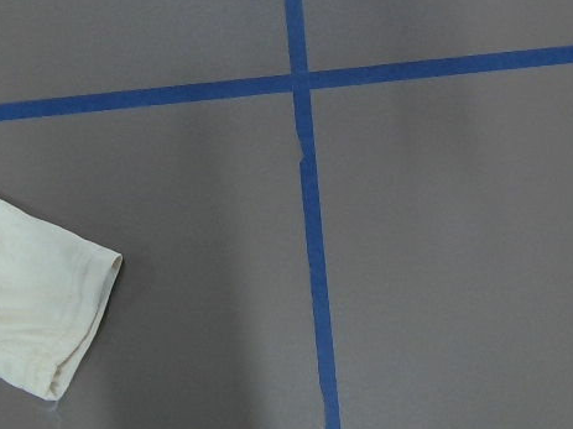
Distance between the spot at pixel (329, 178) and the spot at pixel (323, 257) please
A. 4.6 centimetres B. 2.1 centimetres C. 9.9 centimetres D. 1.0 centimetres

A

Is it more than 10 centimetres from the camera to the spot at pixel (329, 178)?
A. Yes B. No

A

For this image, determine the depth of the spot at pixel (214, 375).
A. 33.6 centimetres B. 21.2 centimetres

A

